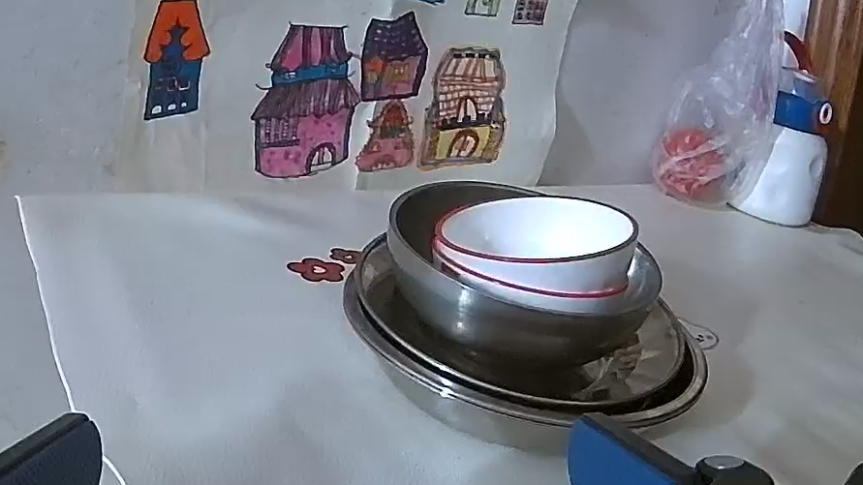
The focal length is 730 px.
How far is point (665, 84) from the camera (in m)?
0.684
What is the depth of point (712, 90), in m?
0.620
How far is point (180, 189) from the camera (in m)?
0.488
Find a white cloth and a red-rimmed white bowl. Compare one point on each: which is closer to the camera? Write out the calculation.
White cloth: pixel (286, 476), depth ≈ 23.5 cm
Red-rimmed white bowl: pixel (544, 231), depth ≈ 31.2 cm
Compare the depths: 23.5 < 31.2
Answer: white cloth
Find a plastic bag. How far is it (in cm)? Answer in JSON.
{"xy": [711, 153], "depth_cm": 63.4}
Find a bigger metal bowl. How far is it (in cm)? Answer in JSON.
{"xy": [484, 323], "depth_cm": 27.4}
